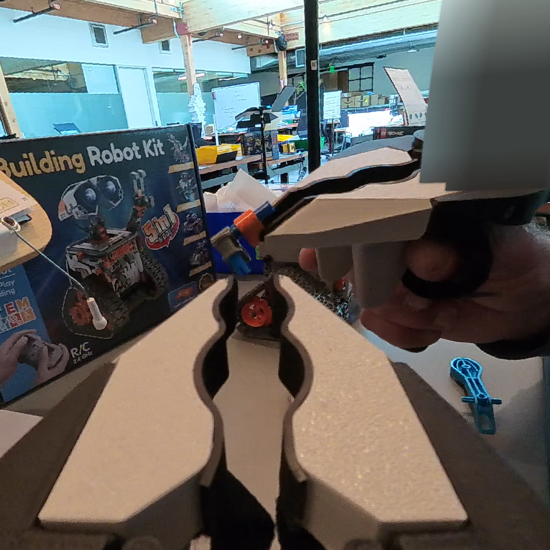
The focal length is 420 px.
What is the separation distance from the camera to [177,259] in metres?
0.544

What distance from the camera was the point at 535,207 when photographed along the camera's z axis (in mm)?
183

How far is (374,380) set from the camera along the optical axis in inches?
3.48

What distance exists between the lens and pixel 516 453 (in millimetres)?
287

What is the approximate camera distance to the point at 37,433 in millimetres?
72

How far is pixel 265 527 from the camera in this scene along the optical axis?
0.231m

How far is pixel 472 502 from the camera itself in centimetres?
6.3

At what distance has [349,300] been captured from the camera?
18.92 inches

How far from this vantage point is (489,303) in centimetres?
24.3

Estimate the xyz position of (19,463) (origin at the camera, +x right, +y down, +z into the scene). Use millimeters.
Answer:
(-44, 33, 66)
